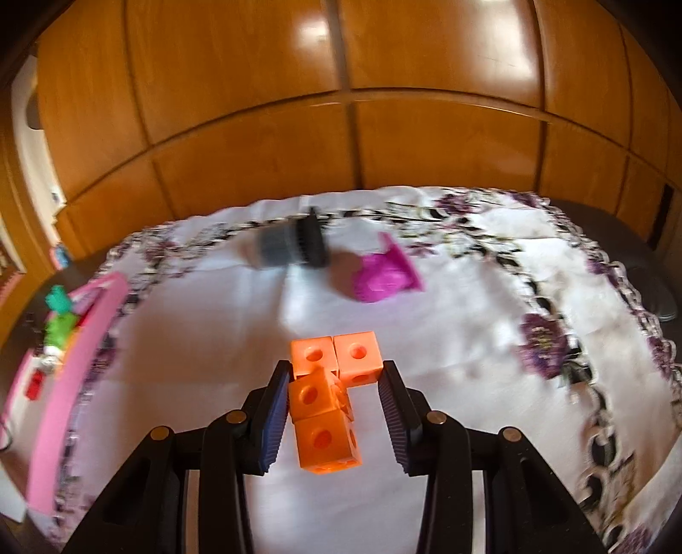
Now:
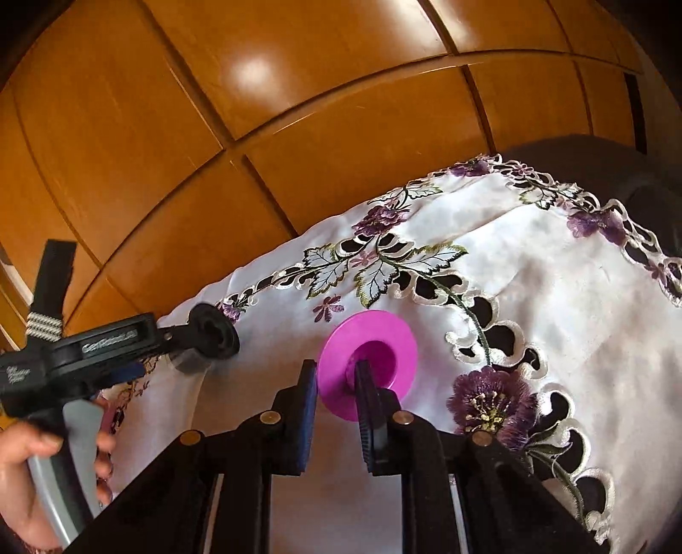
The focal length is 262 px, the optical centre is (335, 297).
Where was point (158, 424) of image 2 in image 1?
[212, 307]
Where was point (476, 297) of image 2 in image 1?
[529, 278]
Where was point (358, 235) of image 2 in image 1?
[439, 208]
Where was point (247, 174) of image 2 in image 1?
[346, 120]
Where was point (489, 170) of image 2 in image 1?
[536, 205]
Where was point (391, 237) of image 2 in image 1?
[466, 220]
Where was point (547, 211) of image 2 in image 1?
[573, 249]
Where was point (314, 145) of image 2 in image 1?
[413, 125]
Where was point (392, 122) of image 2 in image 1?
[476, 137]
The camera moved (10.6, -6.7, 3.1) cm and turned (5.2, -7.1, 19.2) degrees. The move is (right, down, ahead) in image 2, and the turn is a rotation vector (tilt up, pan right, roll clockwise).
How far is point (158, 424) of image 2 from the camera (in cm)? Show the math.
Same point in image 1: (212, 307)
Lens distortion: too large to triangulate
Estimated depth ≈ 19.4 cm
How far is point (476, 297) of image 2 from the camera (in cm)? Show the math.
Same point in image 1: (529, 278)
Lens distortion: too large to triangulate
Estimated depth ≈ 15.0 cm
